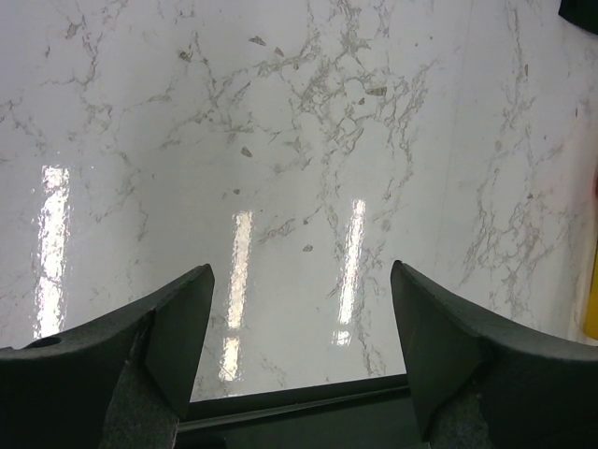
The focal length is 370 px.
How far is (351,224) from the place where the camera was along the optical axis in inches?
14.34

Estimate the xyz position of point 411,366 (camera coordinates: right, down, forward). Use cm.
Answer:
(3.6, 4.7, 12.2)

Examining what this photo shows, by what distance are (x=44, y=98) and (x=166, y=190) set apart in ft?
0.318

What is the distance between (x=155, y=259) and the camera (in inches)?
11.21

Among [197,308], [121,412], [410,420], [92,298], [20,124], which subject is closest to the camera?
[121,412]

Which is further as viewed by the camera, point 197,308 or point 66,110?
point 66,110

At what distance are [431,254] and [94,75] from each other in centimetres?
36.2

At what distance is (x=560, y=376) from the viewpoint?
0.050m

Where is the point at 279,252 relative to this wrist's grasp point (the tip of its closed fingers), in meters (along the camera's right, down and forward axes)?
(-0.020, 0.005, 0.183)

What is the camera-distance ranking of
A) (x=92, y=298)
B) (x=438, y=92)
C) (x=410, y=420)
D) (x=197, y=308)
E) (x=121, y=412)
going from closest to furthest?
(x=121, y=412), (x=197, y=308), (x=92, y=298), (x=438, y=92), (x=410, y=420)

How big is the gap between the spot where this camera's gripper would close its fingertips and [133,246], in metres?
0.180

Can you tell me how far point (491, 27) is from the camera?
1.381 ft

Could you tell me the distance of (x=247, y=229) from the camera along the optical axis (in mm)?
316

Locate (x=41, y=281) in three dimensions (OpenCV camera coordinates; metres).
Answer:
(-0.183, 0.038, 0.252)

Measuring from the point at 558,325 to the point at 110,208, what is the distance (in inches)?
24.98

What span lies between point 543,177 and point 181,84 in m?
0.478

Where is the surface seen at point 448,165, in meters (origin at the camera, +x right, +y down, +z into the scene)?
(0.164, -0.069, 0.415)

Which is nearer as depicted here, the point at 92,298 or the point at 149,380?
the point at 149,380

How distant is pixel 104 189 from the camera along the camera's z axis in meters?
0.263

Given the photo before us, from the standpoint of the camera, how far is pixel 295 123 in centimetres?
32.4

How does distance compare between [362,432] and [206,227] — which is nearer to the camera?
[206,227]

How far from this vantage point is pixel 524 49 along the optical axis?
1.483 feet

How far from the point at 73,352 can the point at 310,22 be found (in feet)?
1.076

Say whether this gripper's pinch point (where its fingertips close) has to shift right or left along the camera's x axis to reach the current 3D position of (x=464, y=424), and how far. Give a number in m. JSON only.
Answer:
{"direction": "right", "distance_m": 0.038}

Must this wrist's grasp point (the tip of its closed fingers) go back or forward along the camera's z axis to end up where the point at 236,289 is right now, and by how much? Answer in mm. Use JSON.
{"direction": "forward", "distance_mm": 168}

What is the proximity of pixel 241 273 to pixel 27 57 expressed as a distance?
0.212 meters

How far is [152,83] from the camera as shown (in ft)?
0.883
